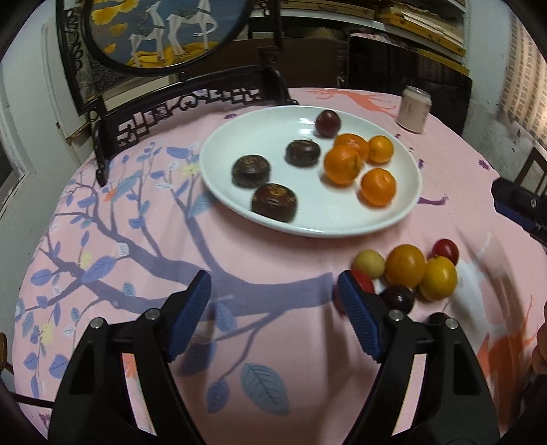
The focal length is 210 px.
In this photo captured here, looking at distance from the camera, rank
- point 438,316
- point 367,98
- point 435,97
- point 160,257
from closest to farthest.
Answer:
1. point 438,316
2. point 160,257
3. point 367,98
4. point 435,97

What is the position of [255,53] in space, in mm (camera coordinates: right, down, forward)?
(-89, -814, 813)

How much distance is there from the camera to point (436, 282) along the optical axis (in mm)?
119

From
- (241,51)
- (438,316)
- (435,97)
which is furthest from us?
(435,97)

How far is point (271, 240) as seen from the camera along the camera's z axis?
18.2 centimetres

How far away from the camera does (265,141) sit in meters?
0.280

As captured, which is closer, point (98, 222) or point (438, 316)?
point (438, 316)

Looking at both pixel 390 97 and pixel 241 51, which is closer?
pixel 390 97

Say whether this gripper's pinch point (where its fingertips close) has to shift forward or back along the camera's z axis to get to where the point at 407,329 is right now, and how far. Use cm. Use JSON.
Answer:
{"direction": "back", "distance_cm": 7.0}

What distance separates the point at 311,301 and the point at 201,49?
1.326 ft

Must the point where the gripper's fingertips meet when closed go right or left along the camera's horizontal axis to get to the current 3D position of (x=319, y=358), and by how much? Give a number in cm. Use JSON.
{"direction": "right", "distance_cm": 3.2}

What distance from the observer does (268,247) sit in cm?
17.7

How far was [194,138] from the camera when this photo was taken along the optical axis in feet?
1.028

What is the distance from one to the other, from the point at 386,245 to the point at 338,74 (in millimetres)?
1086

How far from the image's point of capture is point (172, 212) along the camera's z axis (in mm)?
207

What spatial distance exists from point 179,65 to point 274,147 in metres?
0.230

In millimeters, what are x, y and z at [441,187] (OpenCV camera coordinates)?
(236, -41, 224)

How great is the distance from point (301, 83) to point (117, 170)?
0.985 meters

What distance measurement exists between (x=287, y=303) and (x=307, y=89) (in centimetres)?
52.0

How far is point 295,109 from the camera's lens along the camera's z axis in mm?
307

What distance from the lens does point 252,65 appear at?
1.098 feet

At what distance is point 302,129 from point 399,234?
0.211 m

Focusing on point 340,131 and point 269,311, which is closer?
point 269,311

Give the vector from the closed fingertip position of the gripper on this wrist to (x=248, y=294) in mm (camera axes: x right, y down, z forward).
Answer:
(-18, 23, 19)

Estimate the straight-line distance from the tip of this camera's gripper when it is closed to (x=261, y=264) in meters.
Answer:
0.038

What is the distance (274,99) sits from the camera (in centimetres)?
39.4

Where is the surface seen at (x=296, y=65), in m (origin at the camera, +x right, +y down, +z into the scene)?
(0.117, -0.767, 0.863)
